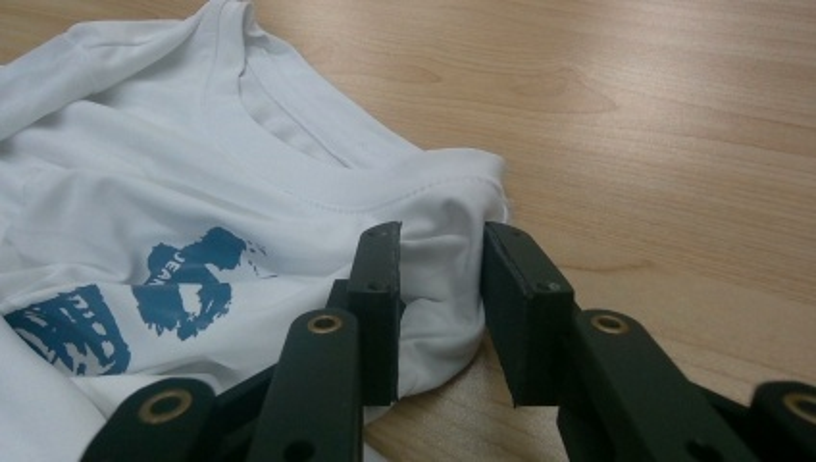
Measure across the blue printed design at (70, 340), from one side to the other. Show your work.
Physical size ~ 1.8 cm
Opposite edges: (41, 355), (111, 319)
Size in the image = sqrt((111 - 41)**2 + (355 - 319)**2) = 79 px
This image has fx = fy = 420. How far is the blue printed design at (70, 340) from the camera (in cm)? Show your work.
Distance from the camera = focal length * physical size / size in the image = 420 * 1.8 / 79 = 9.6 cm
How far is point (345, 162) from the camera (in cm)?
14.2
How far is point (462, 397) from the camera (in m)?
0.104
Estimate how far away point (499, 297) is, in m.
0.083
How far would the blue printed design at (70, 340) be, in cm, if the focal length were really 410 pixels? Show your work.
Distance from the camera = focal length * physical size / size in the image = 410 * 1.8 / 79 = 9.3 cm
